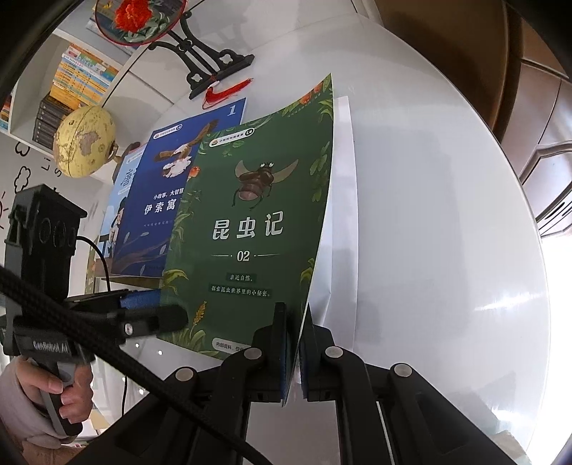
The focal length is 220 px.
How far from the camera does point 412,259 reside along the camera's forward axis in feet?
0.367

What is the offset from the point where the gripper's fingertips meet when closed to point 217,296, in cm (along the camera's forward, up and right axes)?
(1.6, 0.6, -5.0)

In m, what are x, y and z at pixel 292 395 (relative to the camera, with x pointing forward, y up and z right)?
(0.122, -0.092, 0.002)

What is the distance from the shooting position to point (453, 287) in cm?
9.7

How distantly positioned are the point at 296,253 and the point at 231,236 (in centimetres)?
5.3

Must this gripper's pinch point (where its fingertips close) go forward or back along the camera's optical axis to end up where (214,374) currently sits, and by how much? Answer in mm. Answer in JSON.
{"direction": "back", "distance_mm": 62}

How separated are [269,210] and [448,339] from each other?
0.450 ft

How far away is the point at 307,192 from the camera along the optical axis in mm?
133

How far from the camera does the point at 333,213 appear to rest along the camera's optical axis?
141 mm

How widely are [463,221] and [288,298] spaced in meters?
0.116

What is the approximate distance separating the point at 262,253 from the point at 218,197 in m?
0.066

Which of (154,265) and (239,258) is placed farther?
(154,265)

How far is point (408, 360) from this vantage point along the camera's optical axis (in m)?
0.099

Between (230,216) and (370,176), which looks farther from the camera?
(230,216)

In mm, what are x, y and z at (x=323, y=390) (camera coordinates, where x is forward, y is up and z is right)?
(62, -45, 11)

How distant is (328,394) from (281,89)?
11.05 inches

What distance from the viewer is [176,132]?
0.799ft

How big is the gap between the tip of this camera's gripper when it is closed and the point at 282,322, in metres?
0.035

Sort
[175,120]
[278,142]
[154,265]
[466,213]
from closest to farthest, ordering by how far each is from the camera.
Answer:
[466,213], [278,142], [154,265], [175,120]

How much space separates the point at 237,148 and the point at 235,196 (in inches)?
2.00

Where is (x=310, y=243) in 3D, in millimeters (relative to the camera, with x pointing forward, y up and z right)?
(123, 6, 12)

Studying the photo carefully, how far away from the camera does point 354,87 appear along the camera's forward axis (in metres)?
0.160

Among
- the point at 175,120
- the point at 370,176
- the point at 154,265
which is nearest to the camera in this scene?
the point at 370,176

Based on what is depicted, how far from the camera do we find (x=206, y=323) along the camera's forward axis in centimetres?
14.5

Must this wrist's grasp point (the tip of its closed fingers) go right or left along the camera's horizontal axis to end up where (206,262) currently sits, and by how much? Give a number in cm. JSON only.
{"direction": "left", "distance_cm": 6.3}

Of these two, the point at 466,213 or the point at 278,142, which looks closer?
the point at 466,213

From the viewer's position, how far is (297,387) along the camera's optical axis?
0.122 meters
